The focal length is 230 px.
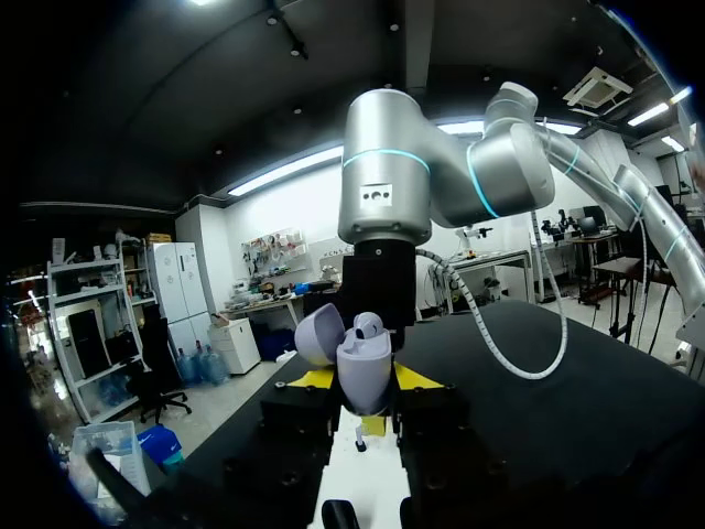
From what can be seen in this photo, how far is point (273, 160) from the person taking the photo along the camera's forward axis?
9.278 ft

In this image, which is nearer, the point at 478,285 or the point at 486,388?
the point at 486,388

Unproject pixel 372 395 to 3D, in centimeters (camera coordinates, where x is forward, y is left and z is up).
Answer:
(9.4, -0.2, -5.2)

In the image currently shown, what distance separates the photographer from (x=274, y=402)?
6.8cm

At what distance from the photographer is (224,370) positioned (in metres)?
2.139

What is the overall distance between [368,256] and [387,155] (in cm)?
9.7

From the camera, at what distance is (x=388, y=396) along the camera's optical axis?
0.099 m

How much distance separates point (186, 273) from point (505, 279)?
14.959 feet

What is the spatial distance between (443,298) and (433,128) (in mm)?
2387

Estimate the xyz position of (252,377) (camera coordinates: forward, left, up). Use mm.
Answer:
(2207, 1300, -1123)

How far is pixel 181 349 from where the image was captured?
6.959 feet

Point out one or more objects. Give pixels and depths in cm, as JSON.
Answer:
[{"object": "case", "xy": [364, 371], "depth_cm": 9.1}]

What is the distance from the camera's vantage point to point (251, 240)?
3.373 meters

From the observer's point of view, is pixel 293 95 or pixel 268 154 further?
pixel 268 154

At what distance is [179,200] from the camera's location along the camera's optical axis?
278.2cm

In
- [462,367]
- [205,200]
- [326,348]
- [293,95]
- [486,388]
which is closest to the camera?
[326,348]

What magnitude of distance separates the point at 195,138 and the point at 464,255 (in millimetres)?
4003

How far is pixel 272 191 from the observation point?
3325mm
